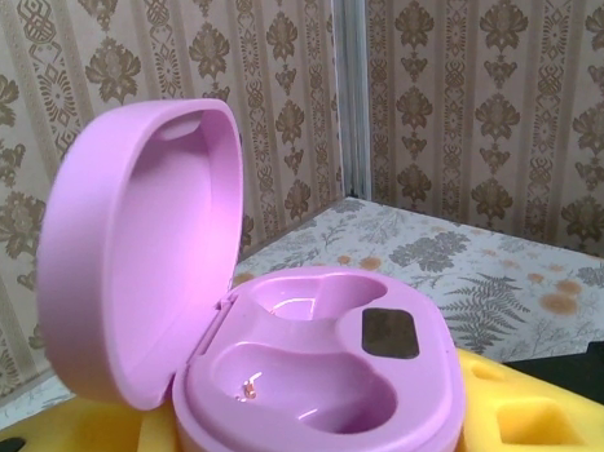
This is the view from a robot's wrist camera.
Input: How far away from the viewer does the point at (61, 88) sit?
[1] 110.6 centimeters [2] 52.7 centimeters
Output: [2]
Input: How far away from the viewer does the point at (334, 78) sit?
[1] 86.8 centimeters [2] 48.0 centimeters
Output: [1]
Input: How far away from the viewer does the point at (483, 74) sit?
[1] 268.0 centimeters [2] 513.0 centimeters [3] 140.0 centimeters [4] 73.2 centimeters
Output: [4]
